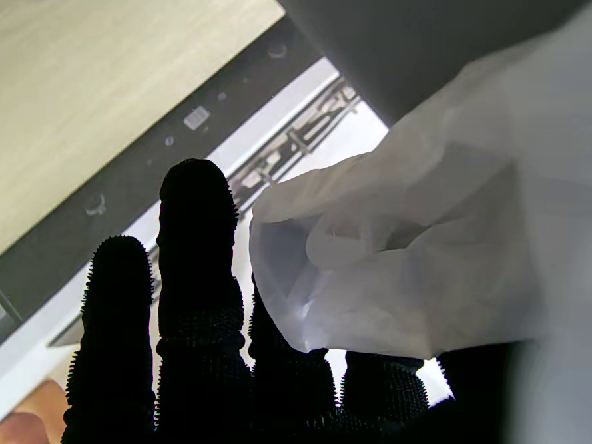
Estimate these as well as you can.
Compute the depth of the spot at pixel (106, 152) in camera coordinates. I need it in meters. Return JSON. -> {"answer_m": 0.360}
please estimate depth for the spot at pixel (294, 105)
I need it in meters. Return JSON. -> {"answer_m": 0.422}
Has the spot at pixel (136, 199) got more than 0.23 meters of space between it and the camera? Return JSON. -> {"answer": true}
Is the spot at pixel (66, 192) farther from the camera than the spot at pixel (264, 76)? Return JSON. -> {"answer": false}
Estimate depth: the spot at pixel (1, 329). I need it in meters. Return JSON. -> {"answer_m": 0.340}
